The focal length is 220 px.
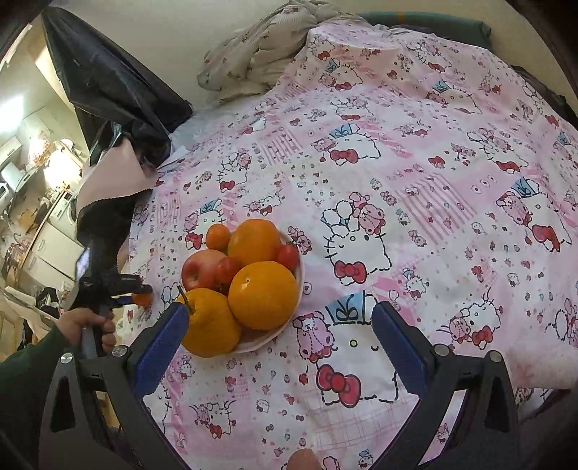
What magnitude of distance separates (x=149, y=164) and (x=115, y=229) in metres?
0.29

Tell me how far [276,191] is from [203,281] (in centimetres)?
21.9

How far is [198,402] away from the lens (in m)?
0.23

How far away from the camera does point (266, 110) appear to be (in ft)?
2.24

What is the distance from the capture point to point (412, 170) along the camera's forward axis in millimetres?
291

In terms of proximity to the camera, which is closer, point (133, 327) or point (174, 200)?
point (133, 327)

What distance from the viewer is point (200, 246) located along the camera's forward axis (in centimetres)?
41.5

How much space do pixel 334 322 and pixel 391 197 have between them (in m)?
0.19

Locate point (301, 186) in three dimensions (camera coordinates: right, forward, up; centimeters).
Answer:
(3.8, 38.9, 9.6)

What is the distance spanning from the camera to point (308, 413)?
0.617 feet

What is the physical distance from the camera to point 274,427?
0.610 feet

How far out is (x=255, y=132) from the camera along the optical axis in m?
0.58

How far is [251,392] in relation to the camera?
0.23 metres

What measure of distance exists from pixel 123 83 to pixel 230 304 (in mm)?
999

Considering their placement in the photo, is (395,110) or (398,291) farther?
(395,110)

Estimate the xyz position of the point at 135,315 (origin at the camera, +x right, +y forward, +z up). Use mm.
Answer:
(-309, 384, -160)

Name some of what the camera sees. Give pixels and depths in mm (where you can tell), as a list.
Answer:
- red apple (201, 269): 282 mm
- sheet (415, 162): 296 mm
- small mandarin (217, 237): 332 mm
- plate (299, 278)
- yellow citrus (209, 321): 204 mm

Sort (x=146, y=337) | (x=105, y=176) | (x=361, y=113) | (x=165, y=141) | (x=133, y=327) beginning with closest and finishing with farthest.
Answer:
(x=146, y=337) → (x=133, y=327) → (x=361, y=113) → (x=105, y=176) → (x=165, y=141)
